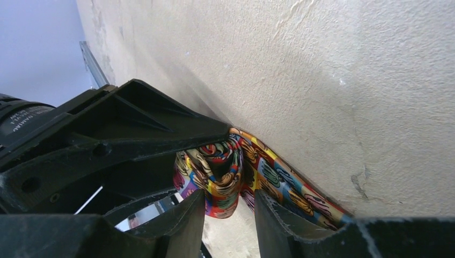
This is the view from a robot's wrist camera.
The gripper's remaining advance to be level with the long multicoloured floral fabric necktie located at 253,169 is 1.3 cm.
